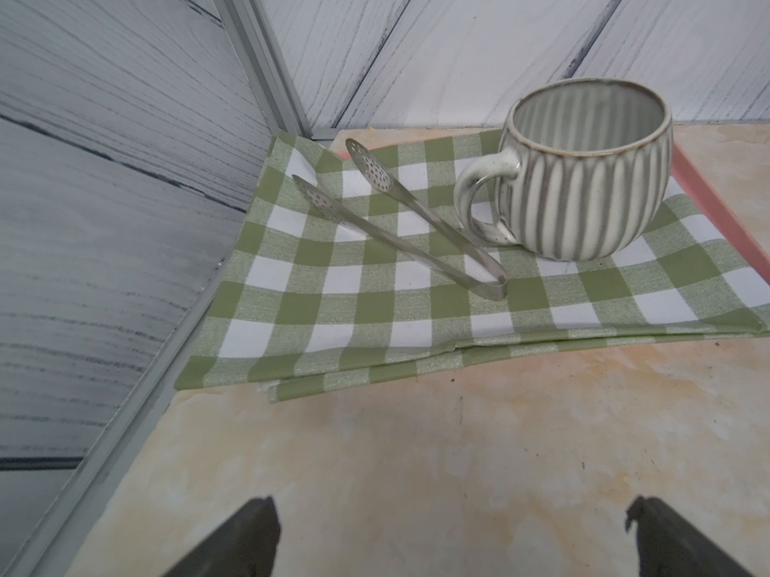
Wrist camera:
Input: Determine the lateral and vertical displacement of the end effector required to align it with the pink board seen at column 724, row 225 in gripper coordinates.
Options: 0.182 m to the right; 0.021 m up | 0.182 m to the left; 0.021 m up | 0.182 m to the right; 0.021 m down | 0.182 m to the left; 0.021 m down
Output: 0.182 m to the right; 0.021 m up
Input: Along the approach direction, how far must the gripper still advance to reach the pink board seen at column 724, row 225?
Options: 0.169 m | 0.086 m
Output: 0.169 m
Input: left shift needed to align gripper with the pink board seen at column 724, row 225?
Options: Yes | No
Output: No
